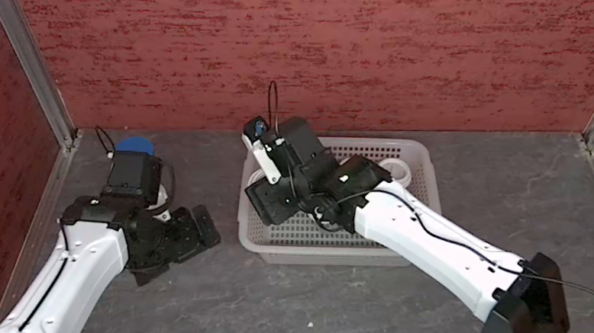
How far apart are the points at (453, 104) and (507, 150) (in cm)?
15.7
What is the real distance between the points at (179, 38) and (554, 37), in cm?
73.2
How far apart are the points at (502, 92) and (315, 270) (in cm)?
56.7
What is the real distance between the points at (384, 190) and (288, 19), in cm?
54.4
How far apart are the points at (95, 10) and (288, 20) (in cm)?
36.1
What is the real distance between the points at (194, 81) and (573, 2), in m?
0.752
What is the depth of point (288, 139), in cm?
66.5
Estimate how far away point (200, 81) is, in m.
1.160
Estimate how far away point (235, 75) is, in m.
1.155
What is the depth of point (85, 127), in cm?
125.9
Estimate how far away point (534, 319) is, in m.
0.576
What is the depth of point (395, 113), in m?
1.235
